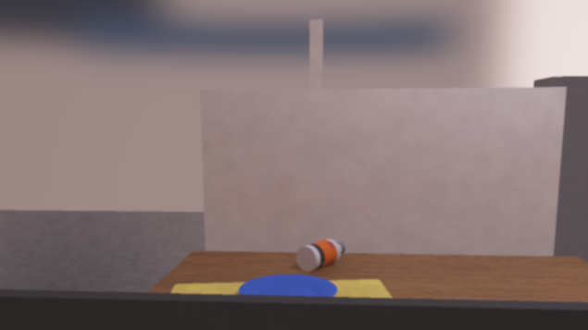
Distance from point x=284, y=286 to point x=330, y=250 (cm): 18 centimeters
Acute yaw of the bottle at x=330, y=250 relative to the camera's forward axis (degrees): 40°
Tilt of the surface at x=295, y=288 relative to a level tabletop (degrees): 2°
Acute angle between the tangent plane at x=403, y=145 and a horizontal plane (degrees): 90°
